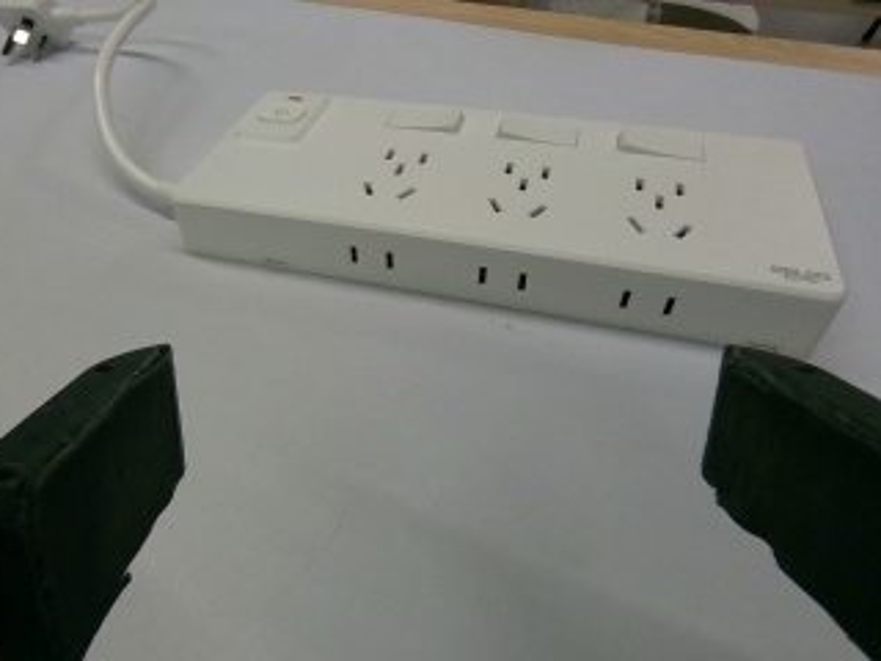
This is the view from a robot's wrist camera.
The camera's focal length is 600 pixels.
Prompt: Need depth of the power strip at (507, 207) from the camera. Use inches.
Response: Approximately 7.7 inches.

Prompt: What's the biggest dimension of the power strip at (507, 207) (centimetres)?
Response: Estimated 21.1 centimetres.

